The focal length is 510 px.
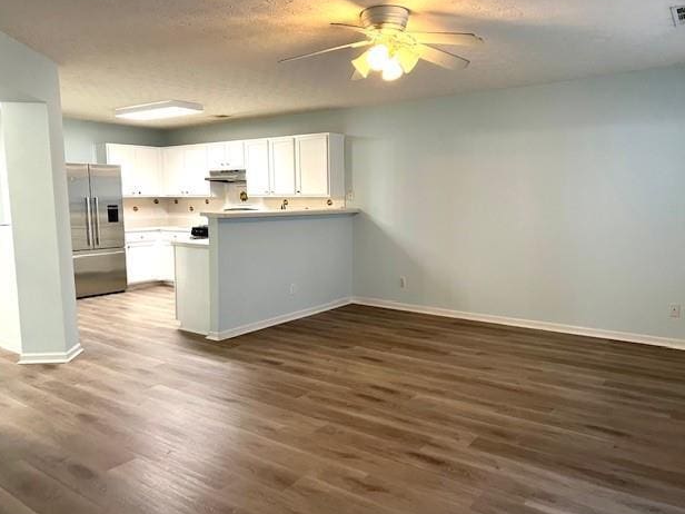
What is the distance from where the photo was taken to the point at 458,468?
256 centimetres

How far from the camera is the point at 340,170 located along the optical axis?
6.47 m

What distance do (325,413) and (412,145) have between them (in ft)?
12.0

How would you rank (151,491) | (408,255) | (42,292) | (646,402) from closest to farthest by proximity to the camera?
1. (151,491)
2. (646,402)
3. (42,292)
4. (408,255)

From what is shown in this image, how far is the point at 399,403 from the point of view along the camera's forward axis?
3386mm

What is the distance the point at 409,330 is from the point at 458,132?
2.23 metres

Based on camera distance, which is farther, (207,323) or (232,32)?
(207,323)

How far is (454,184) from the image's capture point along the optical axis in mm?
5688

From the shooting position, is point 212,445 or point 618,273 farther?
point 618,273

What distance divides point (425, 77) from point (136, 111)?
3.60 m

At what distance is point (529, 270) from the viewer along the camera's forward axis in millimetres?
5264

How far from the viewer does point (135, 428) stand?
3.02 metres

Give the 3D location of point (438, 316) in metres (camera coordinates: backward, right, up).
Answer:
(-5.85, 1.10, -0.68)

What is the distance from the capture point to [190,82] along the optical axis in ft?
16.1

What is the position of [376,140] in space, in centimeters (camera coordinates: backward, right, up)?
(-624, 41, 142)

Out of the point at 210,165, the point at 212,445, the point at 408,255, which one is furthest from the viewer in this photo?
the point at 210,165

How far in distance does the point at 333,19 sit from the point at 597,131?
300 cm

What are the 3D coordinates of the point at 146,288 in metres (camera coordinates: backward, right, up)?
(-7.64, -2.91, -0.47)

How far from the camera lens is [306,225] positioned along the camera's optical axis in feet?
19.3

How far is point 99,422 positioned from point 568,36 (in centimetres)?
393

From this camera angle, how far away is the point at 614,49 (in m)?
3.83

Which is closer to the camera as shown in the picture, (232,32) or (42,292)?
(232,32)

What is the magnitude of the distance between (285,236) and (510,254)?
2.41m
